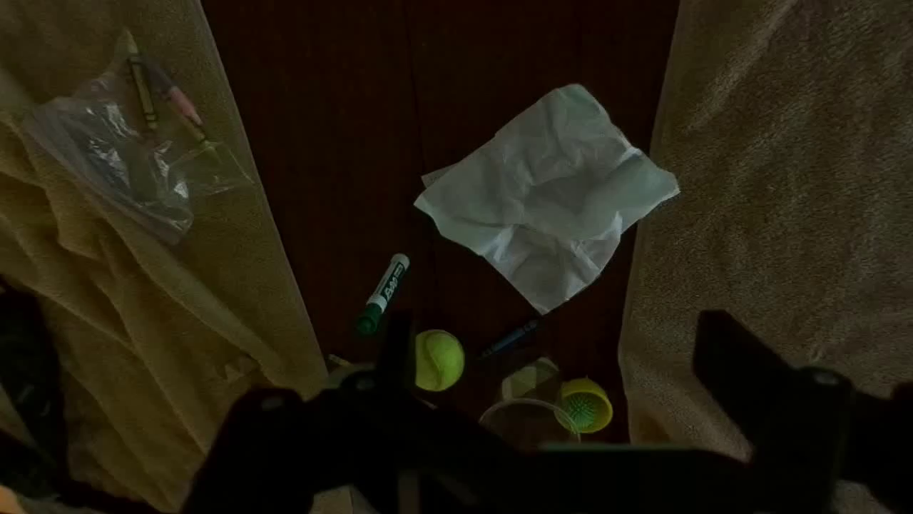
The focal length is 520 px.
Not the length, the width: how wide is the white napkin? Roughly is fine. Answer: 169 mm
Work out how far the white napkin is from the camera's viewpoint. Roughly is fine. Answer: 476 mm
